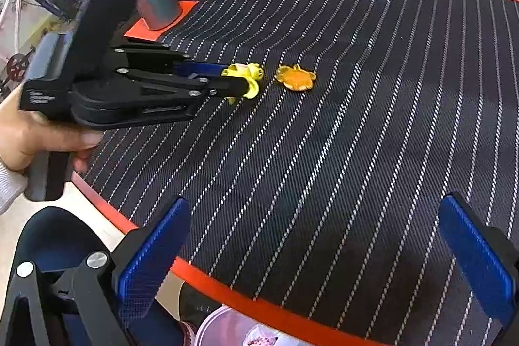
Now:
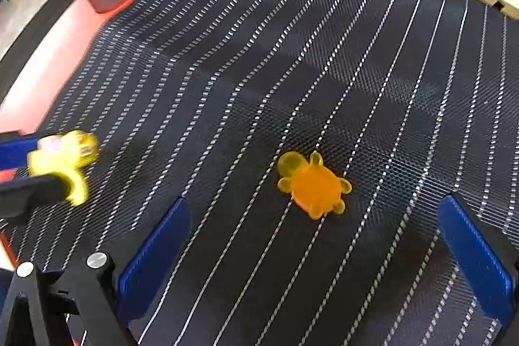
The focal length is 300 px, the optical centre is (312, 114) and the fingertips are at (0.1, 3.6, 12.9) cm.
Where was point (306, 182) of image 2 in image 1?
[291, 74]
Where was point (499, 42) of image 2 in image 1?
[415, 9]
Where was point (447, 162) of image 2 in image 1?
[373, 64]
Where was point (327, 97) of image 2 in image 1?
[302, 46]
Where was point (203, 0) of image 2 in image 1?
[228, 15]
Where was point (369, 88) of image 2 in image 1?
[327, 40]
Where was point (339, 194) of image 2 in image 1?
[310, 79]
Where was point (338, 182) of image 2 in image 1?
[309, 74]
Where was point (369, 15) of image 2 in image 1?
[327, 9]
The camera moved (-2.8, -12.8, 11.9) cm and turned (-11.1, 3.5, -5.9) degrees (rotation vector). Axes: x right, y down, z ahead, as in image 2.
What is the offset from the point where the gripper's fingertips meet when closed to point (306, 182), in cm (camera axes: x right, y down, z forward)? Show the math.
Match in image 1: (291, 74)
Lens distortion: small
With the camera's turn undone = (291, 74) rotated by (11.1, -3.5, 5.9) degrees = (279, 9)
Disparity in y = 9 − 182 = -173 px
Pixels from centre = 9 − 114 = -105 px
Depth = (focal length × move down − pixels from centre × move ahead) ÷ disparity = (300 × (-12.8) − (-105) × 11.9) ÷ (-173) = (-3840 − (-1249.5)) ÷ (-173) = -2590.5 ÷ (-173) = 15.0 cm
Right of the camera = (x − centre x) × depth ÷ focal length = (306 − 312) × 15.0 ÷ 300 = -0.3 cm
Down from the camera = (y − centre y) × depth ÷ focal length = (182 − 114) × 15.0 ÷ 300 = 3.4 cm
Offset = (right, down, depth) − fingertips = (-0.3, 3.4, 15.0) − (0.1, 3.6, 12.9) = (-0.4, -0.2, 2.1) cm
Between the fingers? no
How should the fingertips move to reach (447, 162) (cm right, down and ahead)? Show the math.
Match in image 1: (373, 64)
Lens distortion: large, but it mostly cancels out here
With the camera's turn undone = (373, 64) rotated by (11.1, -3.5, 5.9) degrees = (365, 9)
Disparity in y = 9 − 162 = -153 px
Pixels from centre = 9 − 114 = -105 px
Depth = (focal length × move down − pixels from centre × move ahead) ÷ disparity = (300 × (-12.8) − (-105) × 11.9) ÷ (-153) = (-3840 − (-1249.5)) ÷ (-153) = -2590.5 ÷ (-153) = 16.9 cm
Right of the camera ≈ 8.3 cm
Down from the camera ≈ 3.0 cm
Offset = (right, down, depth) − fingertips = (8.3, 3.0, 16.9) − (0.1, 3.6, 12.9) = (8.2, -0.6, 4.0) cm
Between the fingers? no
